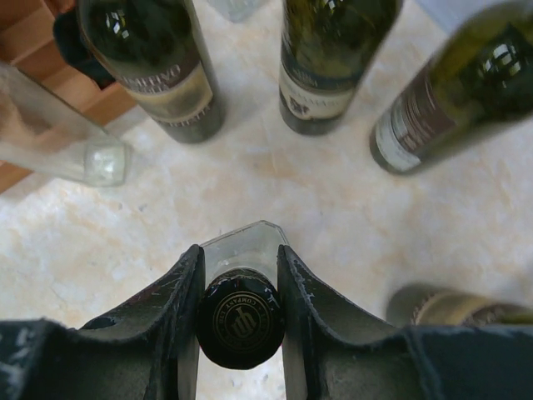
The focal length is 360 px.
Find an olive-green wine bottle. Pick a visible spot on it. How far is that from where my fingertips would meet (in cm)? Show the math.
Where the fingertips would meet: at (243, 252), depth ≈ 14.9 cm
Olive-green wine bottle: at (501, 70), depth ≈ 19.3 cm
Ahead = object depth − fingertip depth = 19.3 − 14.9 = 4.4 cm
Right of the fingertips ≈ 13.9 cm
Down from the fingertips ≈ -9.2 cm
Distance = √(ahead² + right² + down²) = √(4.4² + 13.9² + (-9.2)²) = 17.2 cm
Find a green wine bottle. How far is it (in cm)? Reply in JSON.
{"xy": [141, 32], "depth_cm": 21.1}
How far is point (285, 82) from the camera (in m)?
0.31
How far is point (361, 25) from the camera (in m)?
0.21
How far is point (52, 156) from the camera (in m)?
0.29
